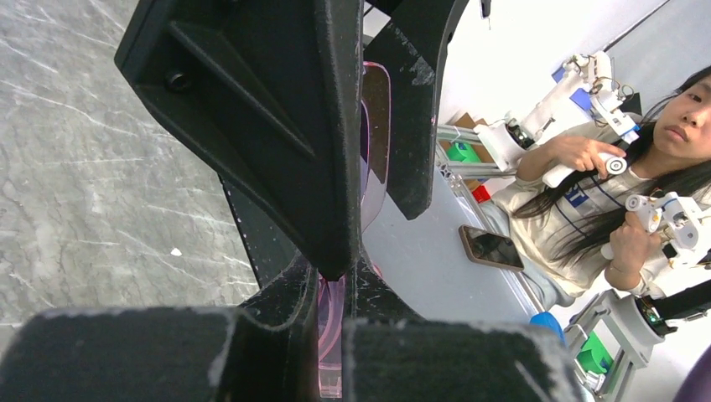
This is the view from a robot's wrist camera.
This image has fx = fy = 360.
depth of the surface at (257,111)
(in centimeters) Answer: approx. 9.1 centimeters
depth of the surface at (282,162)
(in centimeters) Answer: approx. 9.8 centimeters
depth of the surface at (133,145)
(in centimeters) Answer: approx. 39.9 centimeters
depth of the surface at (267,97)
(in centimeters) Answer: approx. 9.2 centimeters
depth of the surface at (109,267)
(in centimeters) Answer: approx. 31.9 centimeters
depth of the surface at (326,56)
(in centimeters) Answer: approx. 8.1 centimeters
